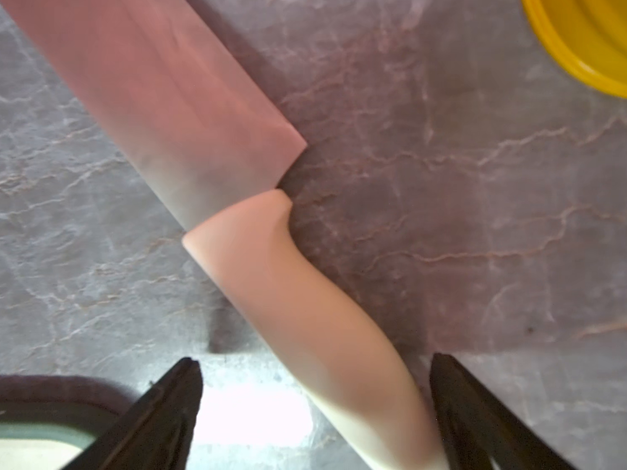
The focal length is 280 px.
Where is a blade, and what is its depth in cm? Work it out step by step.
Position in the image: (197, 128)
Opposite edges: (86, 107), (198, 16)
Span in the image = √((198 - 86)² + (107 - 16)²) = 144 px
Actual span ≈ 4.9 cm
Depth = focal length × actual span / span in the image = 280 × 4.9 / 144 = 9.5 cm
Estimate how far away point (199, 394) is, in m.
0.096
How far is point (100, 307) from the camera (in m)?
0.106
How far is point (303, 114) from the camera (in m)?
0.096
